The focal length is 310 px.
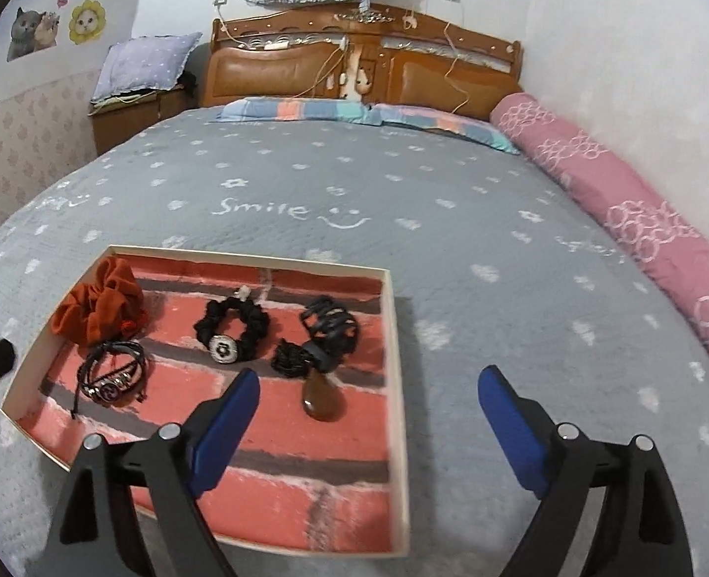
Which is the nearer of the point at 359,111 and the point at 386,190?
the point at 386,190

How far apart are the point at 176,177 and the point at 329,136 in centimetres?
49.9

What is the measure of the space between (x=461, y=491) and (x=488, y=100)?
1.689 m

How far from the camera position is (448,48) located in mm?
1234

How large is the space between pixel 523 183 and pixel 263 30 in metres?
1.589

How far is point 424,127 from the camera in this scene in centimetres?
109.3

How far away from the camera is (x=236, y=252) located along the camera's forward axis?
0.348 metres

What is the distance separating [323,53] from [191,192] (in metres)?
1.280

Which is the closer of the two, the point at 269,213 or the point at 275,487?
the point at 275,487

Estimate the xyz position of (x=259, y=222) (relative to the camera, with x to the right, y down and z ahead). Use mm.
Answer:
(-135, -92, 409)

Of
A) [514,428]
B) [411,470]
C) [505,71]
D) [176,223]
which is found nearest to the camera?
[514,428]

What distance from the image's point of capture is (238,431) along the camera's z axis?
0.091 metres

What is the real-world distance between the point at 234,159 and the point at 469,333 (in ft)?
2.096

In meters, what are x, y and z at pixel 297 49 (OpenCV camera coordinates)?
(-0.316, -1.253, 1.225)

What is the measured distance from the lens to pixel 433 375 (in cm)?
24.2

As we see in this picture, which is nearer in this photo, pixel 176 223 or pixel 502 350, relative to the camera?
pixel 502 350

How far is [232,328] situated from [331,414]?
11.8cm

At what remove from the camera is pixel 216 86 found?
4.212 ft

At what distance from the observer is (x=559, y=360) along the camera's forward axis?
254 mm

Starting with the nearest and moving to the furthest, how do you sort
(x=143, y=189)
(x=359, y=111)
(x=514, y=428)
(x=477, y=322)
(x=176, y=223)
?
(x=514, y=428), (x=477, y=322), (x=176, y=223), (x=143, y=189), (x=359, y=111)

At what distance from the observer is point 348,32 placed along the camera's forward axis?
121.3 cm

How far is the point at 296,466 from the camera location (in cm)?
17.3

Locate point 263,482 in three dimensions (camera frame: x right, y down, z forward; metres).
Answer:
(-0.059, 0.123, 0.160)
